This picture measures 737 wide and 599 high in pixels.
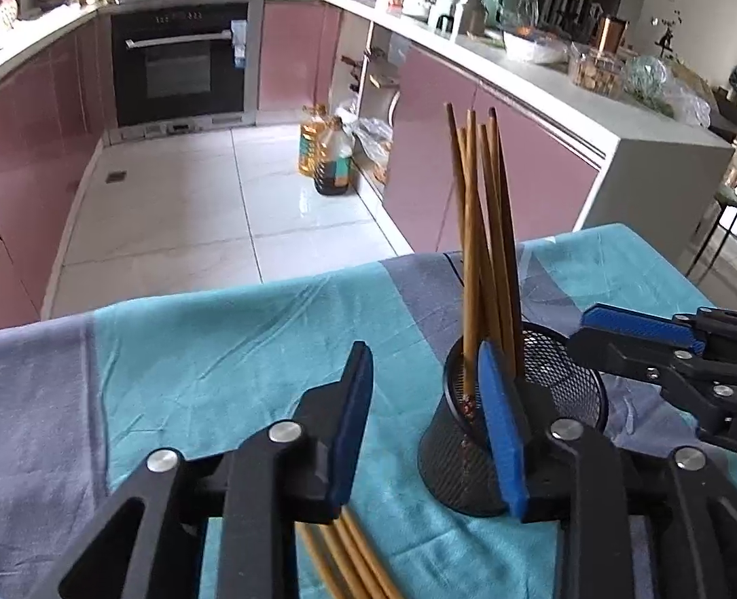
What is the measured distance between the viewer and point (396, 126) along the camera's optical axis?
1316 mm

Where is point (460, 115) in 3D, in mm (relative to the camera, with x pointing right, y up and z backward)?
(224, 455, -950)

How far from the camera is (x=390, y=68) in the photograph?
1371 millimetres

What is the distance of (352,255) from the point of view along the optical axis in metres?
1.503

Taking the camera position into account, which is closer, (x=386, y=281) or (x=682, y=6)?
(x=386, y=281)

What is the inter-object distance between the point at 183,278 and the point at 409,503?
128.8 centimetres

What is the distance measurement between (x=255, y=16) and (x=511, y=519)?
2.197 m

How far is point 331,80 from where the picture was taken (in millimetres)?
1889

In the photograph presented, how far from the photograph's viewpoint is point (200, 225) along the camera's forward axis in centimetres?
151.8

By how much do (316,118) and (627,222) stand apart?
1.377 metres

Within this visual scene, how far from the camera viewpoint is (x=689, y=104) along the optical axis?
0.733m

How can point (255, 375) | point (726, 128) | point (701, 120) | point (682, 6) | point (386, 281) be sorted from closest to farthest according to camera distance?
point (255, 375) < point (386, 281) < point (701, 120) < point (726, 128) < point (682, 6)

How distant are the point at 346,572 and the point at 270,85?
2274mm

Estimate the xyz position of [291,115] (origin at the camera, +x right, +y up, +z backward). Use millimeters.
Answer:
(-459, 1013, -2166)

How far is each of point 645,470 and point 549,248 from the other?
390mm

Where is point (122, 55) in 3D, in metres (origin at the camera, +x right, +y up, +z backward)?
(-1.278, 1.132, -1.549)

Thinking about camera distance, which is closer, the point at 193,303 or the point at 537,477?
the point at 537,477

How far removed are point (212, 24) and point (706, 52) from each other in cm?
538.9

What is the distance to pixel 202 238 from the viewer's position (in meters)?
1.471

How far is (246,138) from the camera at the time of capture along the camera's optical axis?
203.7 centimetres

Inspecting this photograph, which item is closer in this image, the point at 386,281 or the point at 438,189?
the point at 386,281

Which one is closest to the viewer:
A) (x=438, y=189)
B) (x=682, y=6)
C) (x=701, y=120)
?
(x=701, y=120)

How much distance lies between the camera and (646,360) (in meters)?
0.129
